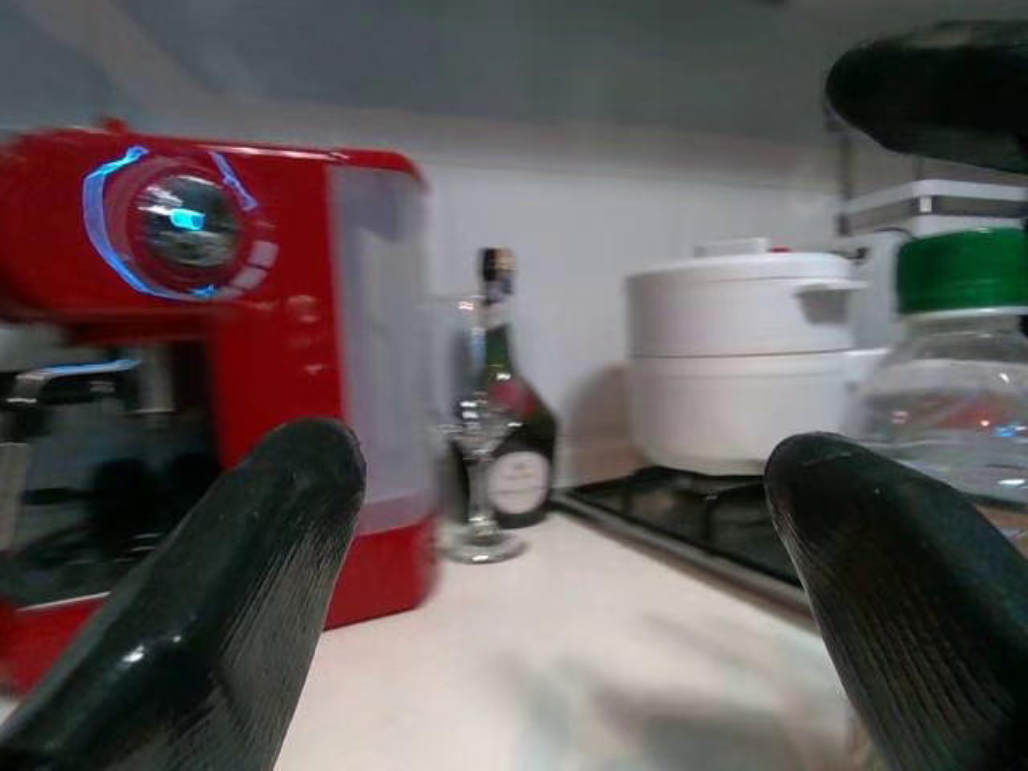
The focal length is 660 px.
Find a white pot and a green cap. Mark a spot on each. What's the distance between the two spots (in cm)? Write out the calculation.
White pot: at (739, 378), depth ≈ 49.8 cm
Green cap: at (964, 267), depth ≈ 15.3 cm
Offset across the image ≈ 6.9 cm
Depth offset = 49.8 - 15.3 = 34.5 cm
Total distance = sqrt(offset across the image^2 + depth offset^2) = sqrt(6.9^2 + 34.5^2) = 35.2 cm
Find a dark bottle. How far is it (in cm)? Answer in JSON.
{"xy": [511, 431], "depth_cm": 54.1}
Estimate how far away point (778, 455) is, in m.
0.098
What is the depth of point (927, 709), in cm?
6.5
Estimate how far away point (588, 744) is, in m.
0.259
